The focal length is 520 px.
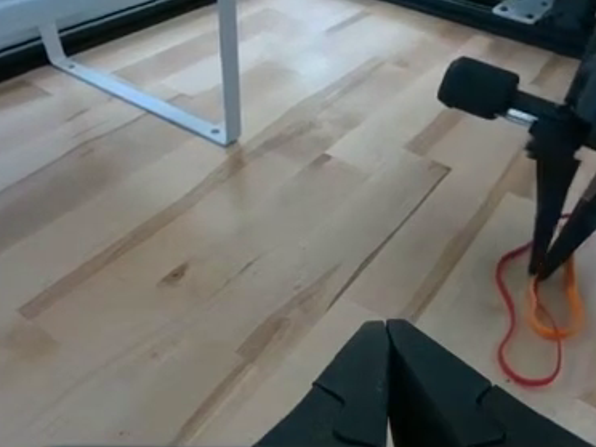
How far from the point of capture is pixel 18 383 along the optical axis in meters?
0.250

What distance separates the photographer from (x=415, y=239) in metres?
0.328

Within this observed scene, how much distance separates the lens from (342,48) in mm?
544

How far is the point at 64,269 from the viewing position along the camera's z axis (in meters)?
0.305

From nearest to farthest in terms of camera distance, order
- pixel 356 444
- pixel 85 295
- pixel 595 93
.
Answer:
pixel 356 444
pixel 595 93
pixel 85 295

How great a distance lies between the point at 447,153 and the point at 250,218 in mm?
170

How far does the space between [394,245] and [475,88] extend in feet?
0.342

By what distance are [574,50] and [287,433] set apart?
610mm

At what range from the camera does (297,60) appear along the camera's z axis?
0.521m

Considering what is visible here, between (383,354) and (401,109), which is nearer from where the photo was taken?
(383,354)

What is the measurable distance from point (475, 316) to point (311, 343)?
0.307ft

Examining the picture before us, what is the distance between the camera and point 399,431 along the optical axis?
8.5 centimetres

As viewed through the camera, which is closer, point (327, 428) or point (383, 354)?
point (327, 428)

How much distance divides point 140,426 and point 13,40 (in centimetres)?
39.8

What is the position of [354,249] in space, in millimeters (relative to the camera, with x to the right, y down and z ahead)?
(36, 16, 321)

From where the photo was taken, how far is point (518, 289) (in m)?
0.298

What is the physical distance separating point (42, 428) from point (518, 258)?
274 mm

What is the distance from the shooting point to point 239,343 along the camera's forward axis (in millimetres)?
268

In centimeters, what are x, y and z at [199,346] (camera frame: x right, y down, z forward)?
(-5.0, 6.3, 26.6)

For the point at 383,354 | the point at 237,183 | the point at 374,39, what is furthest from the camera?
the point at 374,39

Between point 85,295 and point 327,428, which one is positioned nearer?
point 327,428

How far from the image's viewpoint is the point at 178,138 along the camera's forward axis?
41.0cm

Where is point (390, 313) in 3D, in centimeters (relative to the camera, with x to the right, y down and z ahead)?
(5.2, 5.0, 28.3)
